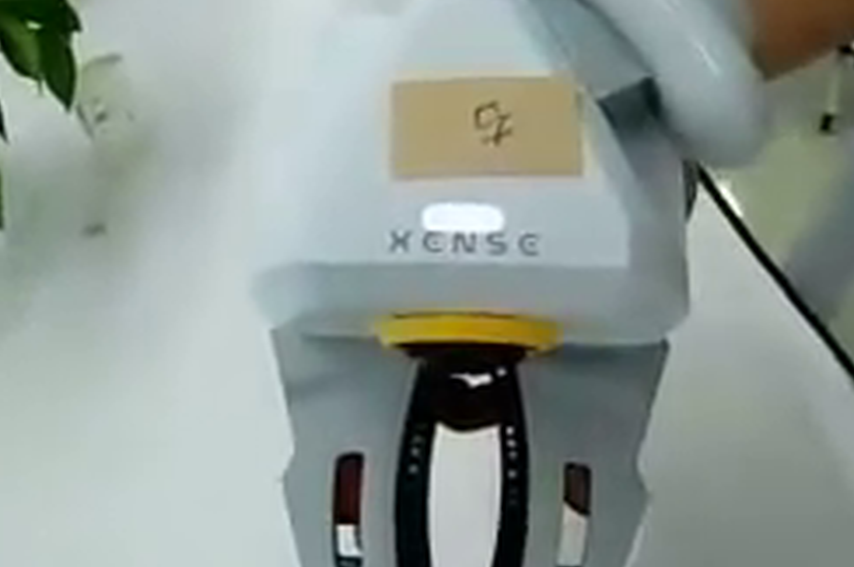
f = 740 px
Input: At what distance from the camera does the tan label appear?
Output: 95 millimetres
Input: How long is the tan label, as best you can tell?
Output: 25 millimetres
